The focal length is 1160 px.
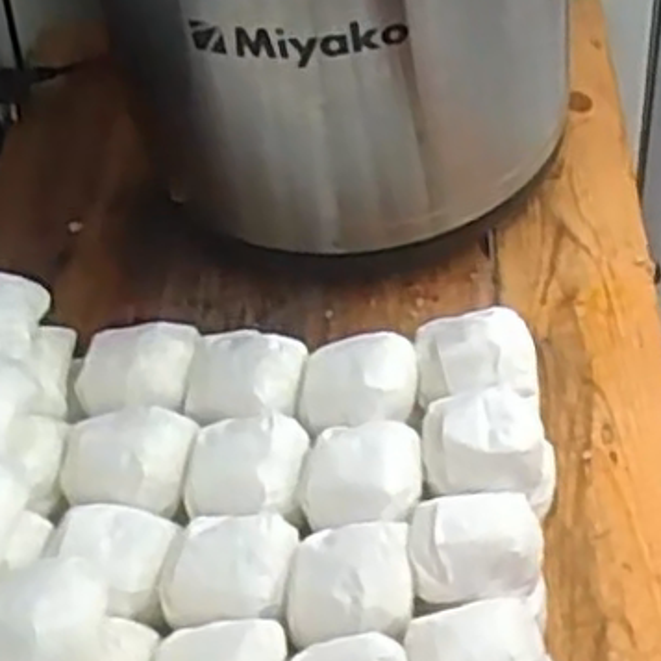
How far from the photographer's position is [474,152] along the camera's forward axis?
86.7 centimetres

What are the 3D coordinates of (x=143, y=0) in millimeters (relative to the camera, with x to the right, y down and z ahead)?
(-124, -221, 787)

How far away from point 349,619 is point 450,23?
0.392 metres

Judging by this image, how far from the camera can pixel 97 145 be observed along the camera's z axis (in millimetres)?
1155

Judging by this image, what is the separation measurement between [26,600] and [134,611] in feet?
0.255

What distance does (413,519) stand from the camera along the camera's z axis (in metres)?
0.749

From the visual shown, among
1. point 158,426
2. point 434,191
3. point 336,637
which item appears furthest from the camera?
point 434,191

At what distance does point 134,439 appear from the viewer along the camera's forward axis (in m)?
0.772

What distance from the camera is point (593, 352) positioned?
2.869 ft

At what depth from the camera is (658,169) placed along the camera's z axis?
4.511 ft

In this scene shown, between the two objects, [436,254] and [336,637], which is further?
[436,254]

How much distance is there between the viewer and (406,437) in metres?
0.751

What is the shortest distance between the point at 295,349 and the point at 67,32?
0.522m

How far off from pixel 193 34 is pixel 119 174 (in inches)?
13.93

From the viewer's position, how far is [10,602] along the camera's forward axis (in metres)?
0.677

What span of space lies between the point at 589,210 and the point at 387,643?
0.447 metres

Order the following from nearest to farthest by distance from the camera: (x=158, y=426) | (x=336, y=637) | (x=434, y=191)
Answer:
(x=336, y=637) < (x=158, y=426) < (x=434, y=191)

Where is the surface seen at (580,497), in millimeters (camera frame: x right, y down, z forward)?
(177, 118, 810)

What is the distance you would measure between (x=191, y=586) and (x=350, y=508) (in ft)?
0.353

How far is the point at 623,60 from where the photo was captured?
4.021 ft

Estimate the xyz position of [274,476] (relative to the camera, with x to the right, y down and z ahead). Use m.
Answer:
(-0.035, 0.094, 0.753)

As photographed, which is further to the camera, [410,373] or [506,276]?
[506,276]

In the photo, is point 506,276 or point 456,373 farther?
point 506,276
